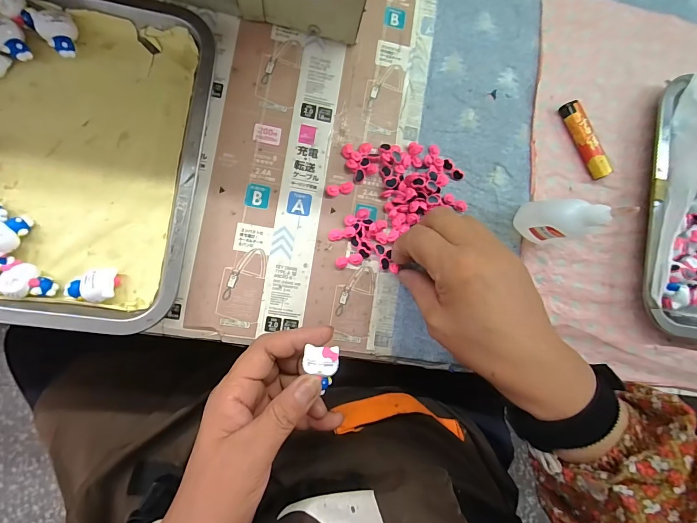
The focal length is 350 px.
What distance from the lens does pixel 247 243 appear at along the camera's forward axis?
11.69 inches

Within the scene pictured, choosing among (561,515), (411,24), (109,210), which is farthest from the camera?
(411,24)

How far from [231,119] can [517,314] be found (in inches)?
10.81

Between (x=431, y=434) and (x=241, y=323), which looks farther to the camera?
(x=431, y=434)

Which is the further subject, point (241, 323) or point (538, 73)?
point (538, 73)

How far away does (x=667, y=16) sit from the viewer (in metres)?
0.37

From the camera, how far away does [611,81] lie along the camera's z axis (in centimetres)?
35.7

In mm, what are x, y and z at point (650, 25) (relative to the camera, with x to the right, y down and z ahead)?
(317, -247, 364)

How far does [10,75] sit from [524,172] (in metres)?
0.45

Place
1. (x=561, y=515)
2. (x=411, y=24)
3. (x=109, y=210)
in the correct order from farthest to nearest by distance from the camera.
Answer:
1. (x=411, y=24)
2. (x=109, y=210)
3. (x=561, y=515)

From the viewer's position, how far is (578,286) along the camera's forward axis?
34.1 centimetres

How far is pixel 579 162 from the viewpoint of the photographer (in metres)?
0.34

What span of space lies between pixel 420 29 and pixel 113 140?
0.958 ft

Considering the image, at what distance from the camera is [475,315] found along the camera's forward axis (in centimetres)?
22.4

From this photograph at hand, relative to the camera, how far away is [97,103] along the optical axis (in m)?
0.29

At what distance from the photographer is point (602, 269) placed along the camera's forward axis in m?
0.35

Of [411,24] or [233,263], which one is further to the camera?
[411,24]

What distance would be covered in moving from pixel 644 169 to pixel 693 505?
11.68 inches

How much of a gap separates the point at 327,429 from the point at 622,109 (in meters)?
0.43

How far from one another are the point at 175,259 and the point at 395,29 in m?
0.28

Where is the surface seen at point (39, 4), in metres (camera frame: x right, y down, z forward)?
(-0.242, -0.201, 0.272)

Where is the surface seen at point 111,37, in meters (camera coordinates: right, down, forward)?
(-0.196, -0.185, 0.287)

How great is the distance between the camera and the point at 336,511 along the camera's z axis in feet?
0.73
